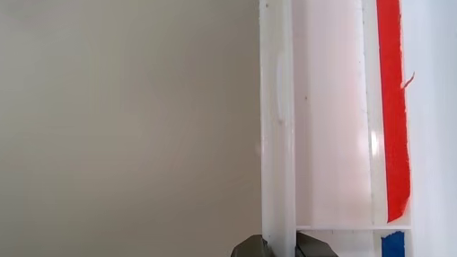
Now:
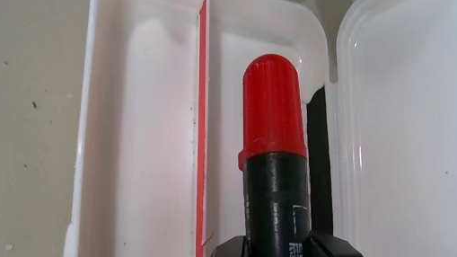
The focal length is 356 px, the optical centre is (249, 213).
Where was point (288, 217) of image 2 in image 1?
out of view
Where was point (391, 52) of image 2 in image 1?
out of view
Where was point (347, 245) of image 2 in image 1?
on the gripper
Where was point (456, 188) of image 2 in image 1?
out of view
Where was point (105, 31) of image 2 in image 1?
out of view
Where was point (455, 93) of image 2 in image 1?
out of view
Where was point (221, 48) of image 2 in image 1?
out of view
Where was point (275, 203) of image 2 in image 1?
out of view
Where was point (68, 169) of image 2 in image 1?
out of view
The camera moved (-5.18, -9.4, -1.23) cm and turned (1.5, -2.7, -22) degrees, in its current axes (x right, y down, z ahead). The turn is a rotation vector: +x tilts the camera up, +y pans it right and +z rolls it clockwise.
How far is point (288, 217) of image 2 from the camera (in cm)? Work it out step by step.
Same point in image 1: out of view, so can't triangulate
Depth by eye ≈ 8.8 cm
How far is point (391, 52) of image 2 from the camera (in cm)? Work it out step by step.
Same point in image 1: out of view, so can't triangulate
Depth by eye ≈ 13.0 cm
